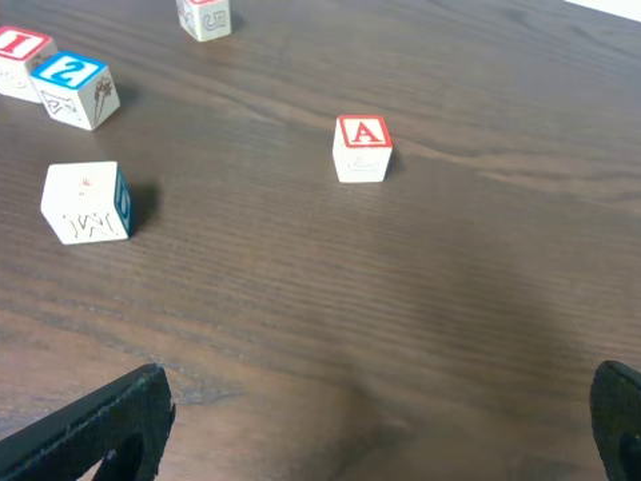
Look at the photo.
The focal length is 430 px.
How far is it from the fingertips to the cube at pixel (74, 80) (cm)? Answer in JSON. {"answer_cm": 25.9}
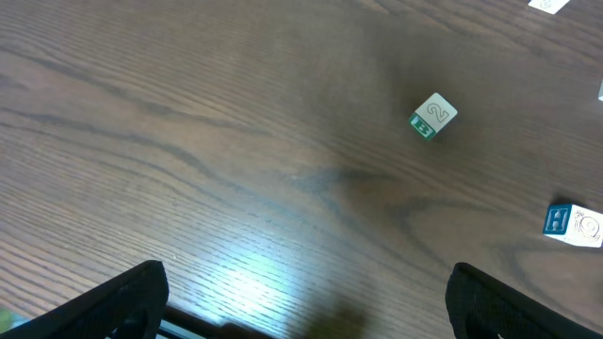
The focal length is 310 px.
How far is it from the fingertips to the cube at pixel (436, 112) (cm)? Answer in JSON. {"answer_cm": 25.5}
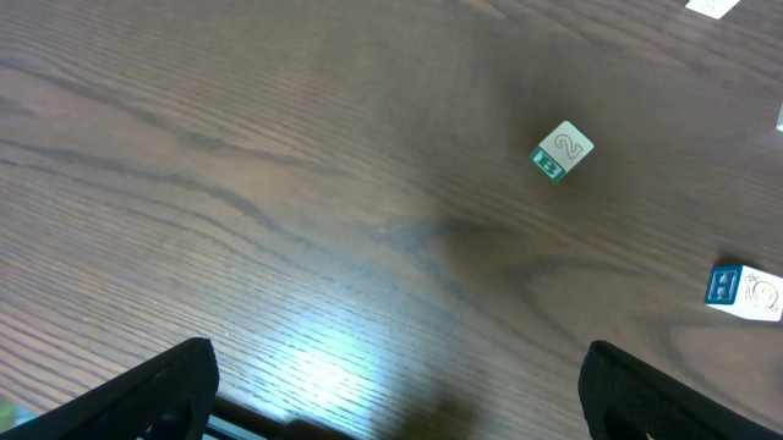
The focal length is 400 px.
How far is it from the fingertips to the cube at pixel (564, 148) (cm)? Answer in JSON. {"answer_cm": 25.4}
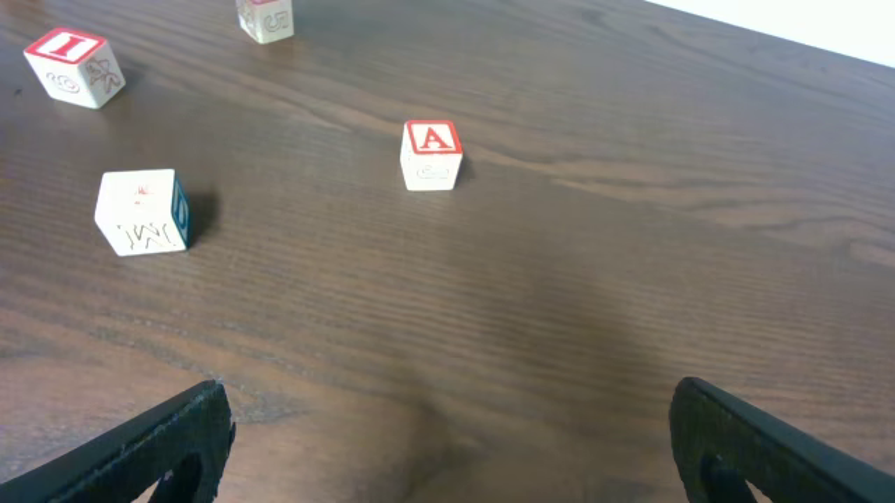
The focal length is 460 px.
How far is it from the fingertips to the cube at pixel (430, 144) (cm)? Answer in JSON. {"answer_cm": 18.9}
